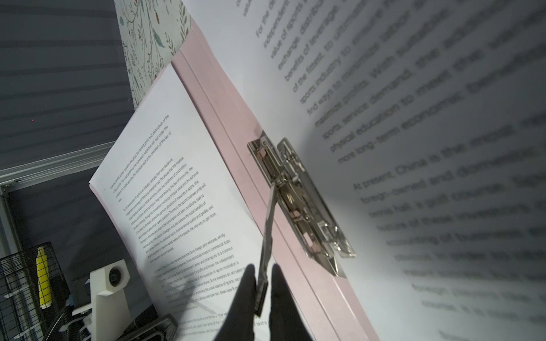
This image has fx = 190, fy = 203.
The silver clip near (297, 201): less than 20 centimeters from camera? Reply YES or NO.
YES

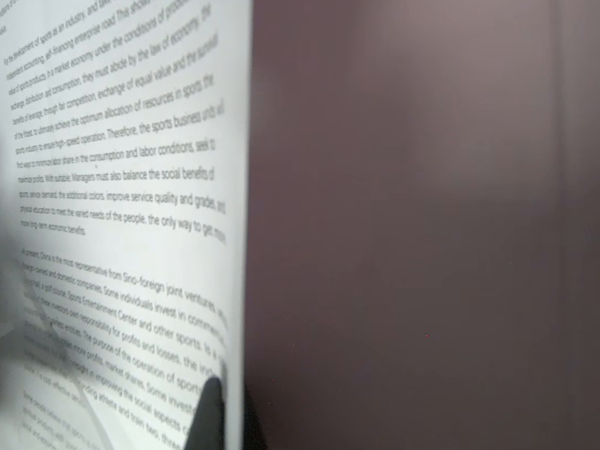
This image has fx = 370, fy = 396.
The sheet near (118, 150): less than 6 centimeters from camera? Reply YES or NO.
NO

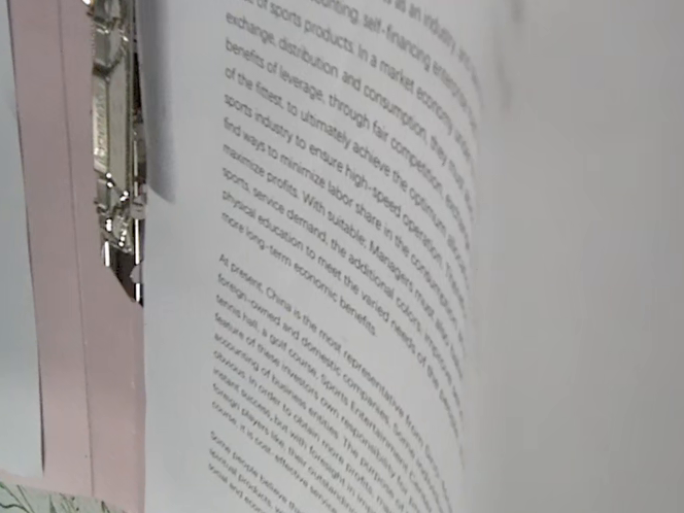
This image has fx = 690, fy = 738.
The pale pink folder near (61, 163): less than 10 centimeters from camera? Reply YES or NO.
NO

